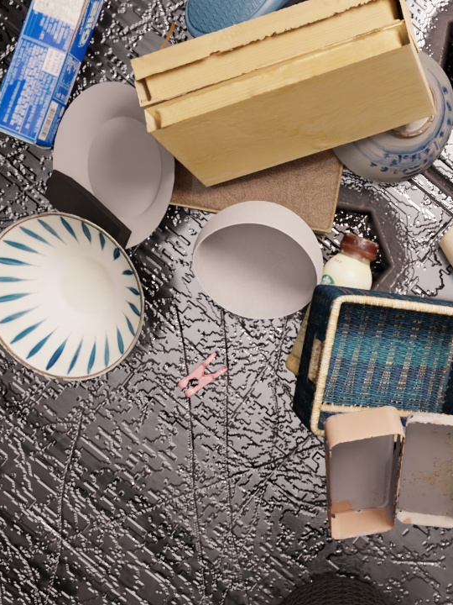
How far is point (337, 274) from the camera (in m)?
0.805
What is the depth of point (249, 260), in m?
0.777
